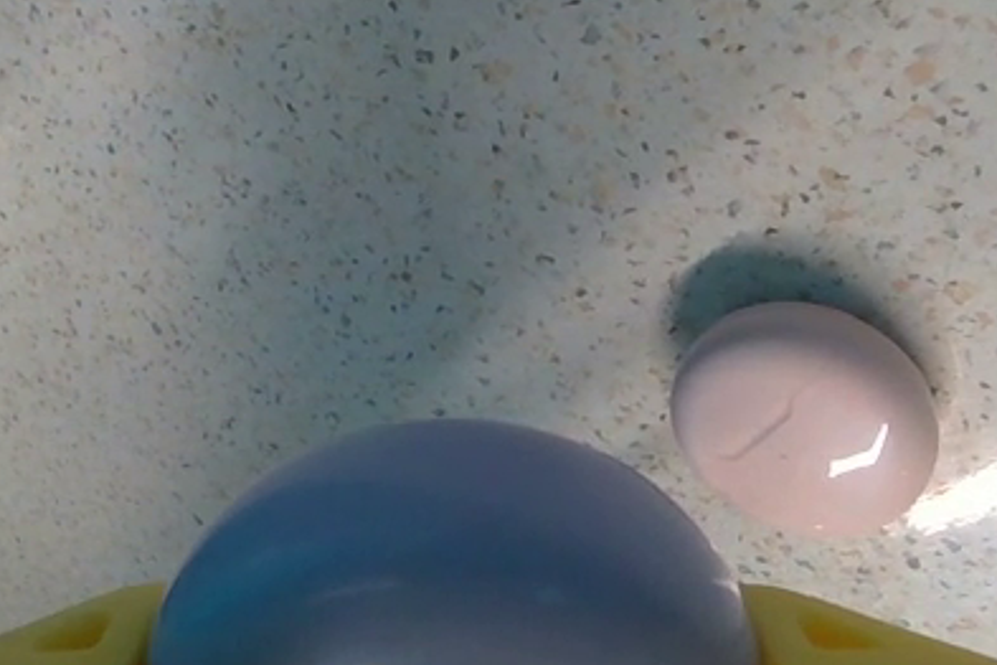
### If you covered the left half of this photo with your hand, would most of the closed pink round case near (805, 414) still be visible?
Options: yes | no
yes

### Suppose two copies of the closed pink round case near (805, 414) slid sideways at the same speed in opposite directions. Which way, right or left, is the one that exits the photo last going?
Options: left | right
left

